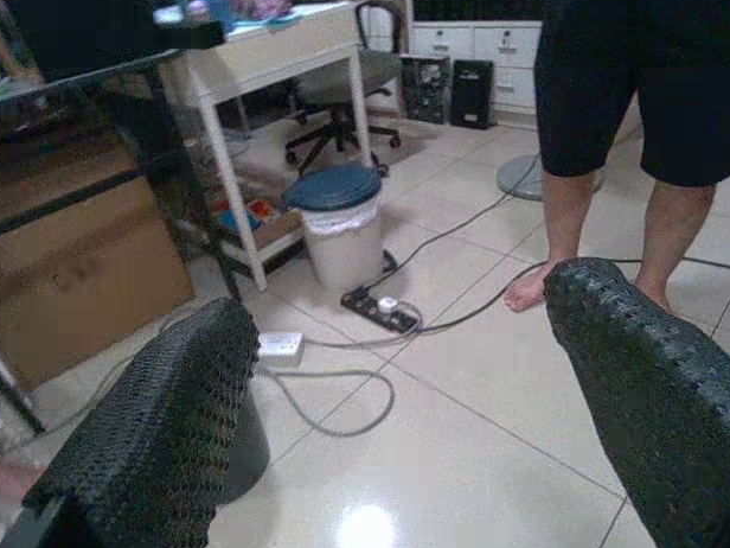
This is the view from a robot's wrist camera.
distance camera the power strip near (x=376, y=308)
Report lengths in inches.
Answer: 51.7 inches, roughly.
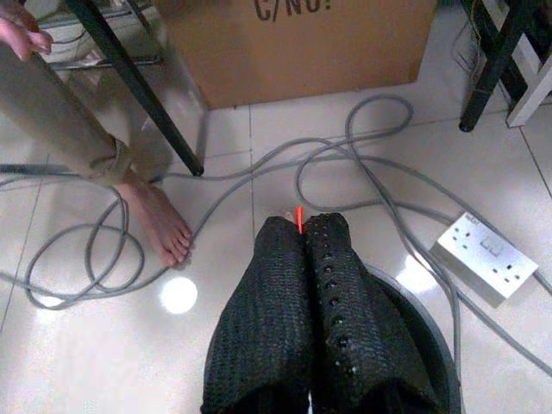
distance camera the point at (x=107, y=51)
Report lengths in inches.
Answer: 19.1 inches, roughly.
